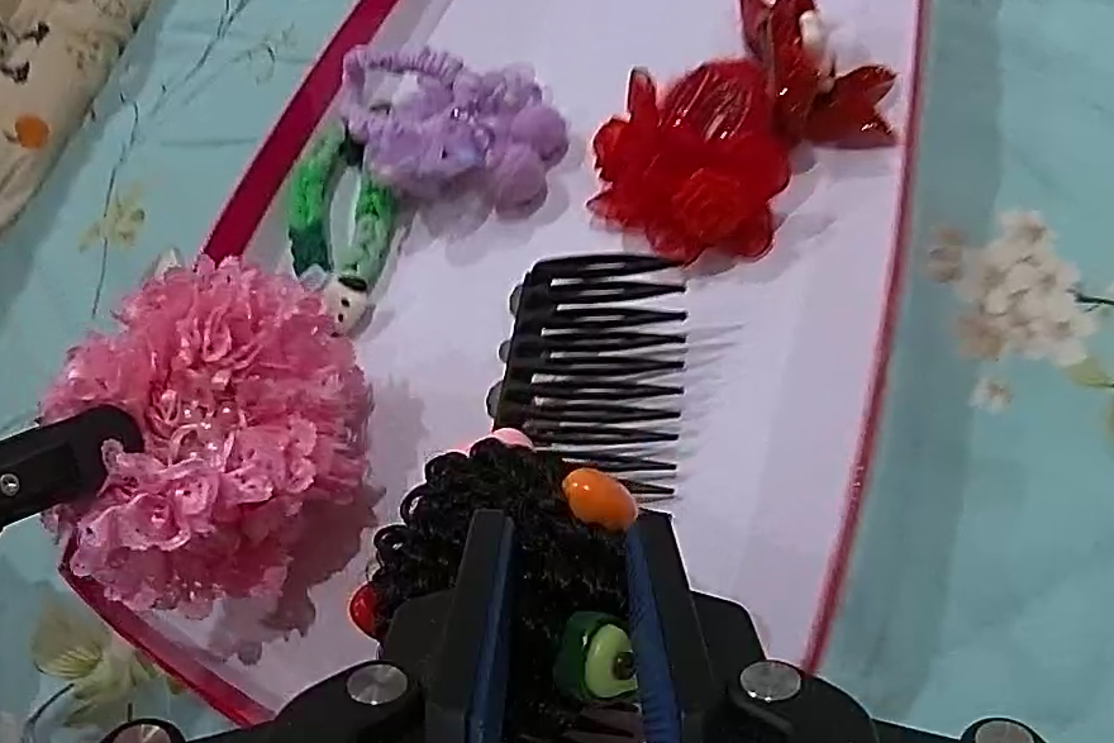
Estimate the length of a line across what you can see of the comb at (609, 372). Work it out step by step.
Physical size ~ 4.6 cm
Opposite edges: (498, 354), (686, 386)
Apparent size = sqrt((686 - 498)**2 + (386 - 354)**2) = 191 px
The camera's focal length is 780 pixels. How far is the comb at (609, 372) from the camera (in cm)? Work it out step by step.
Distance from the camera = focal length * physical size / apparent size = 780 * 4.6 / 191 = 18.8 cm
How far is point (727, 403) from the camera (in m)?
0.177
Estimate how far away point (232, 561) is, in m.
0.174
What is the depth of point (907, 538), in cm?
15.0
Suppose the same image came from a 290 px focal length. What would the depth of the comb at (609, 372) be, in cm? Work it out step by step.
Distance from the camera = focal length * physical size / apparent size = 290 * 4.6 / 191 = 7.0 cm
